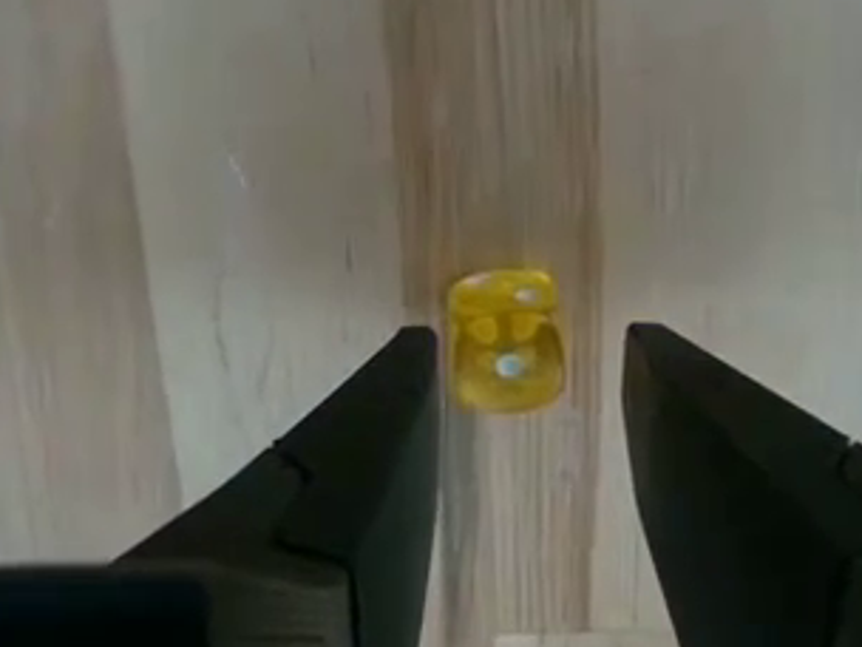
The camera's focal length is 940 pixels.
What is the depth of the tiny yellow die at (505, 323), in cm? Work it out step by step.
True size ≈ 1.9 cm
Endpoints: (502, 268), (510, 412)
Size in pixels = √((510 − 502)² + (412 − 268)²) = 144 px
Distance from the camera = focal length × true size / size in pixels = 940 × 1.9 / 144 = 12.4 cm
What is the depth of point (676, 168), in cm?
11.6
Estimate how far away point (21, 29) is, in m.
0.111
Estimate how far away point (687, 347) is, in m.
0.099
